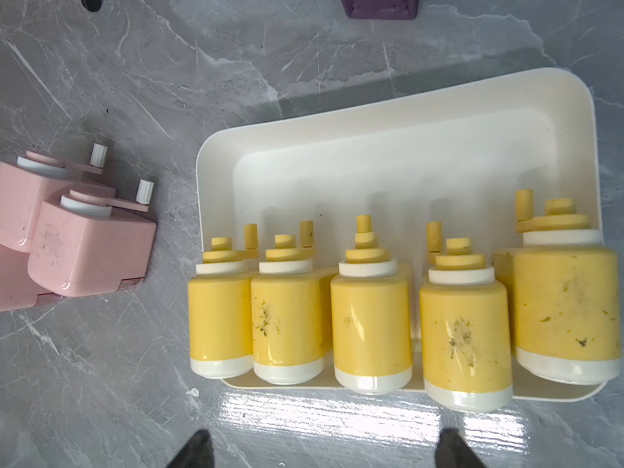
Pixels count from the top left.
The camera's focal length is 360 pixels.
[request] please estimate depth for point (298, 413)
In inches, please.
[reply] 11.9 in
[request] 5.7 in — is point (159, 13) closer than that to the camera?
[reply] no
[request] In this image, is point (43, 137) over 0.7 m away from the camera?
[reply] no
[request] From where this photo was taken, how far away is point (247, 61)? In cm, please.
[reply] 32.3 cm
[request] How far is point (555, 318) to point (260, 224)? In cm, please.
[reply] 22.3 cm
